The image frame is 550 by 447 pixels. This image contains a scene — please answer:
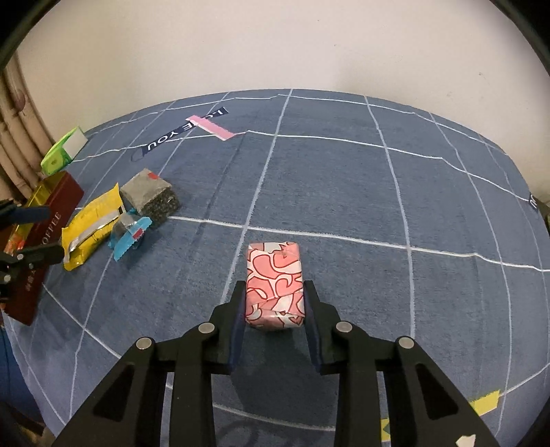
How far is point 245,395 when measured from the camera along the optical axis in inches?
3.75

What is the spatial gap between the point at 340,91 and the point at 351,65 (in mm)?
55

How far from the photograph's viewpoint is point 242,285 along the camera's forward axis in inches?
4.26

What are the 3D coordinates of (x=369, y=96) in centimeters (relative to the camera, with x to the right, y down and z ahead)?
(16.2, -23.3, 27.9)

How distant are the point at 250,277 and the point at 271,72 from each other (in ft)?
1.143

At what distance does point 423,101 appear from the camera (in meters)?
0.245

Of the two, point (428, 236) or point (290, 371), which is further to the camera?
point (428, 236)

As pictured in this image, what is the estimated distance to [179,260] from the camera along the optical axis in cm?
14.7

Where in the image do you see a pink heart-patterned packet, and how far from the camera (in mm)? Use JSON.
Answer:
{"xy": [275, 279], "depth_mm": 110}

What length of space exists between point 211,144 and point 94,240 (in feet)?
0.558

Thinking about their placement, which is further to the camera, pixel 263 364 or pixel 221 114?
pixel 221 114

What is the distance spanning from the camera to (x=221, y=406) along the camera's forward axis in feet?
0.300

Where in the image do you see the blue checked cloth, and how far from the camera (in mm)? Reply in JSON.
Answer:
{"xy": [344, 179], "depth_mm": 176}

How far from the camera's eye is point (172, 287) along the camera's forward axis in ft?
0.445

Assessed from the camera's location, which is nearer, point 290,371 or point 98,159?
point 290,371

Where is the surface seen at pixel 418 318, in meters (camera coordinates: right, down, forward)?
(0.094, 0.055, 0.107)

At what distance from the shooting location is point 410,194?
16.1cm

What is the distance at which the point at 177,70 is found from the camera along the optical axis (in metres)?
0.298
